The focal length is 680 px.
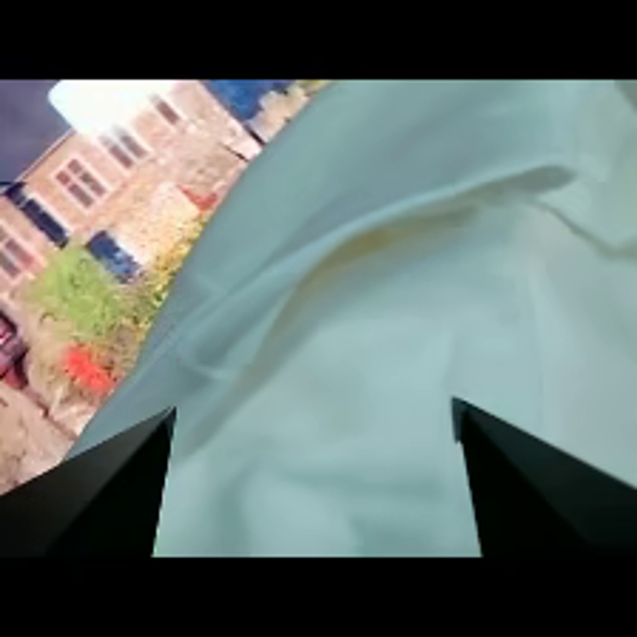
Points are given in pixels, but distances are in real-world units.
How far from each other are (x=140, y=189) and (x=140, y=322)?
0.059m

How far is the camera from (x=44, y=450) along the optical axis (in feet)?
0.984

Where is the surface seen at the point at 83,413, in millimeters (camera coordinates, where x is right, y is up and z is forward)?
(-94, -37, 301)

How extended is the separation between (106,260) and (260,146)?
85 millimetres

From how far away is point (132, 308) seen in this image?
0.303 metres

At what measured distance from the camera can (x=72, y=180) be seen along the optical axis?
299mm

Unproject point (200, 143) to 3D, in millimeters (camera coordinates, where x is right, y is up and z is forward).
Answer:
(-43, 83, 304)

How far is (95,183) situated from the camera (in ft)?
0.986

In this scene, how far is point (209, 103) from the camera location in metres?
0.305

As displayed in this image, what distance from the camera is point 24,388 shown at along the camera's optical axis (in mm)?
298

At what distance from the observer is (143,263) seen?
11.88 inches

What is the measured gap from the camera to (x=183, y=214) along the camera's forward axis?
0.993ft

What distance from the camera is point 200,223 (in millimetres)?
303

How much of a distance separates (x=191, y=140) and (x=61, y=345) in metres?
0.107

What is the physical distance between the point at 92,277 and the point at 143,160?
5.6 cm

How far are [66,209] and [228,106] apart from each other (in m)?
0.085

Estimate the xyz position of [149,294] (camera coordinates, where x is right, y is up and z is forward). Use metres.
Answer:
(-0.066, 0.015, 0.303)
